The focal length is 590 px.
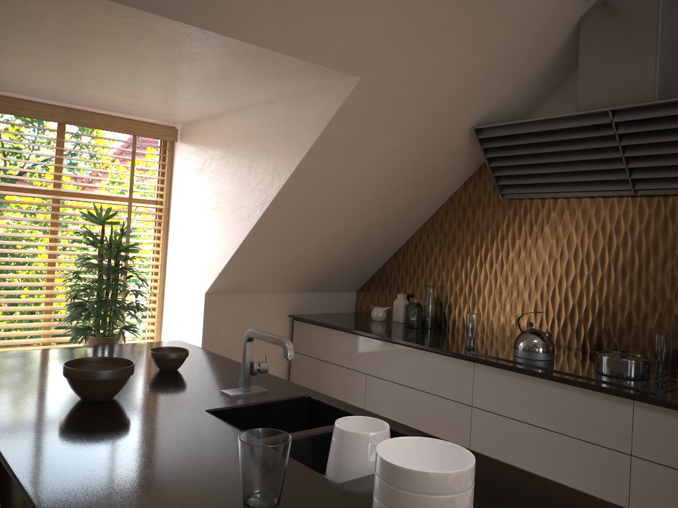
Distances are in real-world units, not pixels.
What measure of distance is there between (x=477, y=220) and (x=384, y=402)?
1237 mm

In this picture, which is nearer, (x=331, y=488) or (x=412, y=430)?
(x=331, y=488)

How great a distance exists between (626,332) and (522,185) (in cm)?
95

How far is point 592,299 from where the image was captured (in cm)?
305

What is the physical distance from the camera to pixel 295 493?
1.21m

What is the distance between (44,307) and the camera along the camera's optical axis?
11.8 ft

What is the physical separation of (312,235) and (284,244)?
18cm

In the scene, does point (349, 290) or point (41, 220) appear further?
point (349, 290)

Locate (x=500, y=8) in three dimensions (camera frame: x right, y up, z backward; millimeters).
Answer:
(719, 983, -2617)

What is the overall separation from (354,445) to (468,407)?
63.7 inches

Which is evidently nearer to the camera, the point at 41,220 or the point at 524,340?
the point at 524,340

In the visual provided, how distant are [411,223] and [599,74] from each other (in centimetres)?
153

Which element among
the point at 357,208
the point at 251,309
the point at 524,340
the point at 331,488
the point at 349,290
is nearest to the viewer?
the point at 331,488

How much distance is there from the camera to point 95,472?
126cm

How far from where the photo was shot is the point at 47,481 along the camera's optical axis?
1202 millimetres

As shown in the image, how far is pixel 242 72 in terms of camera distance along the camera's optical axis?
8.76 feet

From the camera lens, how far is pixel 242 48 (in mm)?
2331

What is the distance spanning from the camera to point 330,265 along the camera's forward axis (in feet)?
13.0

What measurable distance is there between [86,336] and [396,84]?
2150 mm

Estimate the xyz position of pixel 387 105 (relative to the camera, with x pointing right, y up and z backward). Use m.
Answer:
(0.24, 0.60, -2.86)

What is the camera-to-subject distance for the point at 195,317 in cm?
372

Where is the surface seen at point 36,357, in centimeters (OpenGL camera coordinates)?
(-120, -51, -233)

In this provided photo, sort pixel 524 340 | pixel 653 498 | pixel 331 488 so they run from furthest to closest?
pixel 524 340
pixel 653 498
pixel 331 488
